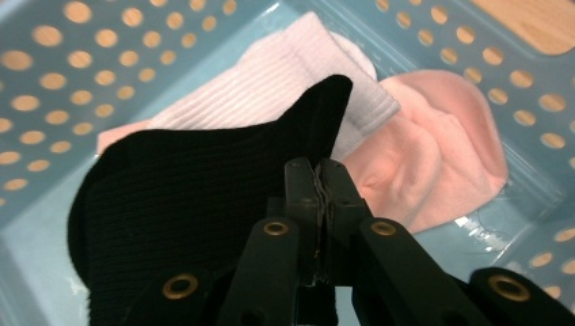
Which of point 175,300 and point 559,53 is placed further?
point 559,53

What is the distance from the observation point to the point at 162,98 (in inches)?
7.03

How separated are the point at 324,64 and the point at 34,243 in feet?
0.626

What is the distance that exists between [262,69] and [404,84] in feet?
0.246

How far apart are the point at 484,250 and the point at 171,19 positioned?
193 millimetres

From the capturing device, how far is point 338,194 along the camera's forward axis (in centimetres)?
8.2

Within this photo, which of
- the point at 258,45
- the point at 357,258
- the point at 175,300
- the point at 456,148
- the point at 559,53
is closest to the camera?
the point at 175,300

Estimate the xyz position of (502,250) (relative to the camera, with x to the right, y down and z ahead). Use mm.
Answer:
(105, 43, 143)

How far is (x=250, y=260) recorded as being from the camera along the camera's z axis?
0.061 m

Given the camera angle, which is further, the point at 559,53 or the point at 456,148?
the point at 456,148

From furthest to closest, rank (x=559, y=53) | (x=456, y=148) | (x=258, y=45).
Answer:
(x=258, y=45) → (x=456, y=148) → (x=559, y=53)

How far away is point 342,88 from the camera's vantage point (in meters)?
0.102

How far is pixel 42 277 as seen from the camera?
0.541 ft

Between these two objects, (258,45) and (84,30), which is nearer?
(84,30)

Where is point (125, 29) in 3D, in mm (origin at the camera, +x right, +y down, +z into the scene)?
(-74, -61, 135)

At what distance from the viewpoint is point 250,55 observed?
15.2cm

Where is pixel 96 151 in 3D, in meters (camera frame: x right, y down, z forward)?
(-0.114, -0.007, 0.176)

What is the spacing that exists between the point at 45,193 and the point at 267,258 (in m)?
0.178

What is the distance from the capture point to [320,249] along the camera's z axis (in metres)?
0.084

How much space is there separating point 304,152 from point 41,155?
0.142 metres

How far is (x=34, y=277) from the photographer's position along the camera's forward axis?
165 mm

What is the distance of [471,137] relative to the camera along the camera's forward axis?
14.1cm

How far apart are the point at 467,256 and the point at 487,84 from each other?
0.272ft
